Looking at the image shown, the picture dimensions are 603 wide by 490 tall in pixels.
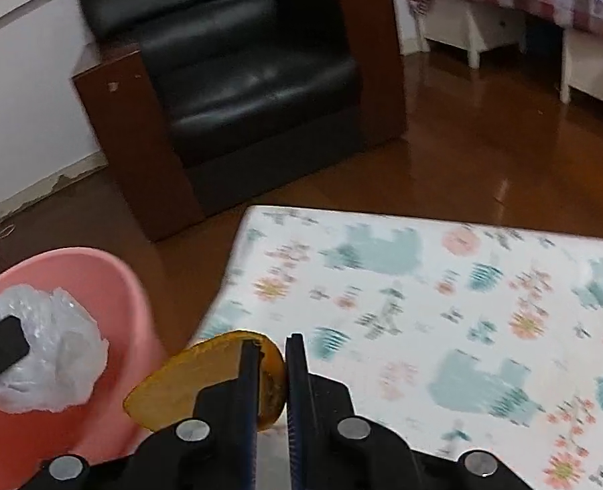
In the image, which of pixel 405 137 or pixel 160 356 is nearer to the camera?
pixel 160 356

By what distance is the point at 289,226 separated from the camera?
1.036 feet

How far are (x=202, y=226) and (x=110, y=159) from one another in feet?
1.139

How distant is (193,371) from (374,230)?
0.196 meters

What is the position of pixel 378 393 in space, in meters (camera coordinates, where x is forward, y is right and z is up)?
(0.216, 0.044, -0.082)

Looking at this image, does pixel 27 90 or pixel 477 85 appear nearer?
pixel 27 90

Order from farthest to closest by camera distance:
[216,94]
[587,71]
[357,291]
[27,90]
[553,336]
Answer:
[27,90]
[587,71]
[216,94]
[357,291]
[553,336]

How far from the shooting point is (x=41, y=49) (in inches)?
49.40

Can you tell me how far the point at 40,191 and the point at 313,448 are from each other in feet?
6.300

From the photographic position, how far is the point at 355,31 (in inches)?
40.27

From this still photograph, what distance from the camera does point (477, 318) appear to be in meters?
0.236

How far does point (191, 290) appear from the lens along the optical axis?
3.318 feet

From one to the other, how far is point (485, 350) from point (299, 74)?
0.996 metres

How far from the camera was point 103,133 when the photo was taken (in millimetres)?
901

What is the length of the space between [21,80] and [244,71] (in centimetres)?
98.0

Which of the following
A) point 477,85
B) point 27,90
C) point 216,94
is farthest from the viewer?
point 477,85

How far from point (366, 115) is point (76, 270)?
1059mm

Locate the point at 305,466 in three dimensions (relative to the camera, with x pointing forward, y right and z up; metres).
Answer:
(0.070, 0.001, -0.042)

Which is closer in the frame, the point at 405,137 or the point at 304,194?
the point at 304,194

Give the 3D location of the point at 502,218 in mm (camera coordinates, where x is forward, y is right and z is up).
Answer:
(992, 527, 69)

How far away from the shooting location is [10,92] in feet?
4.211

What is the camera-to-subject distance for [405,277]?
0.882 ft

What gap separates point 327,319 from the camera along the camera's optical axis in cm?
25.9
